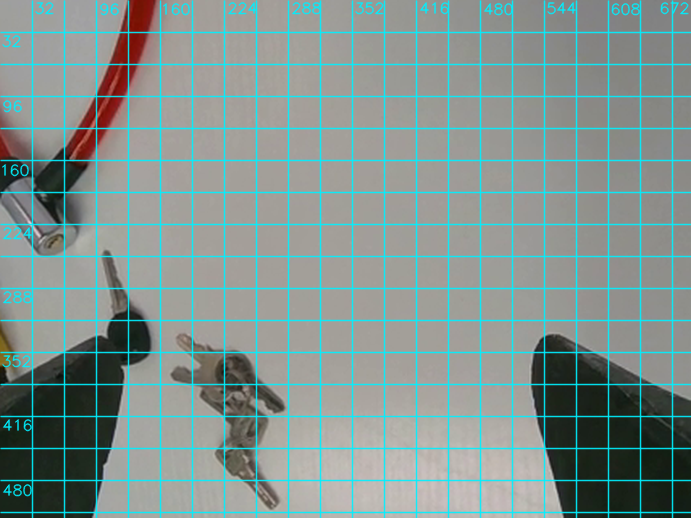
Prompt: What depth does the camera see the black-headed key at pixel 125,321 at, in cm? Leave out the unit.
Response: 36.7

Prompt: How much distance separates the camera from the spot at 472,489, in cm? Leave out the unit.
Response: 29.2

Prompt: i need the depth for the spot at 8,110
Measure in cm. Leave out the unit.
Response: 40.2

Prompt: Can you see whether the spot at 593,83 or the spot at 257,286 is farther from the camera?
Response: spot at 257,286

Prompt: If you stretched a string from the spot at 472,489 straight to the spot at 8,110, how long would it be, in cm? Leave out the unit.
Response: 33.0

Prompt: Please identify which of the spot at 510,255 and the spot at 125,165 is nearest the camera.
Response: spot at 510,255

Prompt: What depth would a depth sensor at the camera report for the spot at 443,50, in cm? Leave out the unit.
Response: 28.2

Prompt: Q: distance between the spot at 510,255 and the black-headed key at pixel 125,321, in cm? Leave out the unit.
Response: 20.7

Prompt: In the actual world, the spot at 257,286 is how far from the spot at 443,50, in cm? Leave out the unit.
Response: 13.6

